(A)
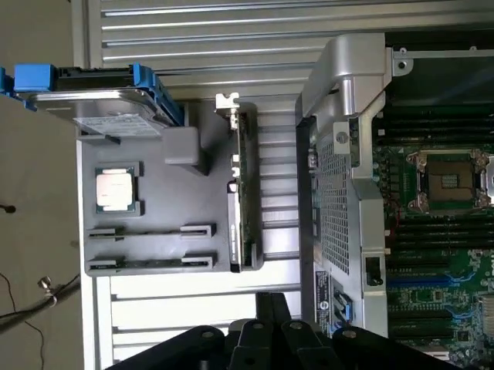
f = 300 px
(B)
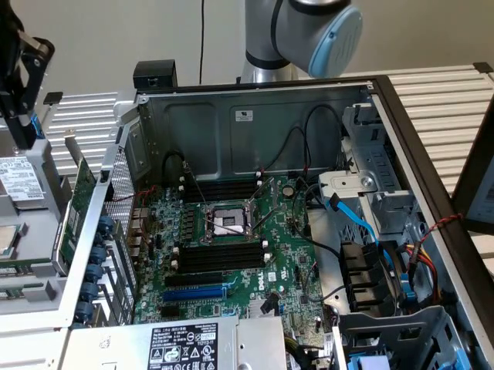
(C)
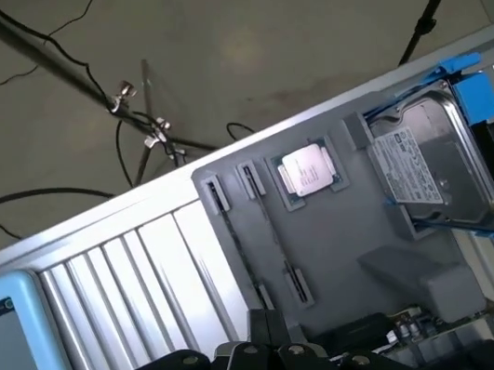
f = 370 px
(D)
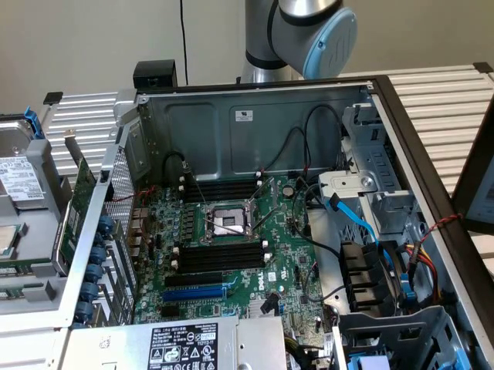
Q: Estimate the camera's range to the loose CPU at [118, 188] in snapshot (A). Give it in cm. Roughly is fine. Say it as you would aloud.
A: thirty-six centimetres
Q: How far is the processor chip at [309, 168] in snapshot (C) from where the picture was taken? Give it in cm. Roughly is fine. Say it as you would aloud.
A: thirty-five centimetres
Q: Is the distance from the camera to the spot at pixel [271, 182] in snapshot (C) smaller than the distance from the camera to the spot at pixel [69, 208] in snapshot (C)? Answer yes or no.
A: yes
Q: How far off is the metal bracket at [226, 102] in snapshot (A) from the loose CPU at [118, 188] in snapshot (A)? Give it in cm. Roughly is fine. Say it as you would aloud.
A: nineteen centimetres
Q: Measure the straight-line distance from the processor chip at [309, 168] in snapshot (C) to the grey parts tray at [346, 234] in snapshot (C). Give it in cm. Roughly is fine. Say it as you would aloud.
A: eight centimetres
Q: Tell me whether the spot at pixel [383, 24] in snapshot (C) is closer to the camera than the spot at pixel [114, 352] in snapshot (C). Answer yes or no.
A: no
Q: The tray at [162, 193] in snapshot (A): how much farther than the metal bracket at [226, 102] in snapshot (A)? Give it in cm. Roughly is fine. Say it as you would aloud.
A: twelve centimetres
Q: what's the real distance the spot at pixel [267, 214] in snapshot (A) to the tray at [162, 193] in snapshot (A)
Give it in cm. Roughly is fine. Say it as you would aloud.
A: thirteen centimetres
